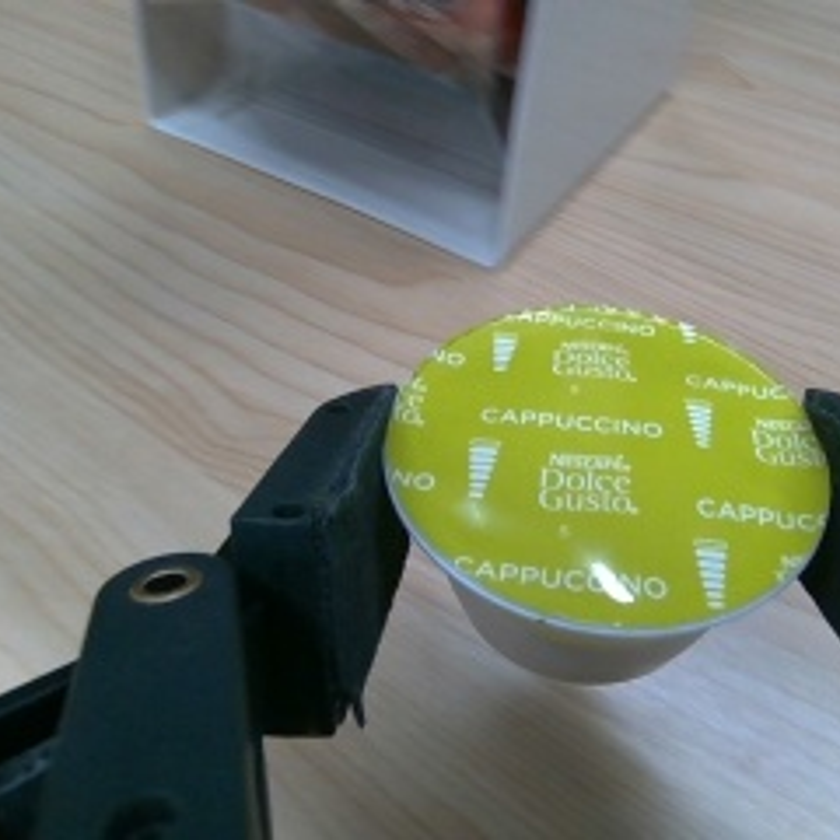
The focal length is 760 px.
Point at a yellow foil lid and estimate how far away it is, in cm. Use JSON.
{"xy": [607, 463], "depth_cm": 7.7}
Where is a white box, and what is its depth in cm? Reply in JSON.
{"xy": [313, 110], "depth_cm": 25.9}
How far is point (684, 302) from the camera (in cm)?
21.1
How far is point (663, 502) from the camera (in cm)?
7.4
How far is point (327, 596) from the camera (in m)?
0.07
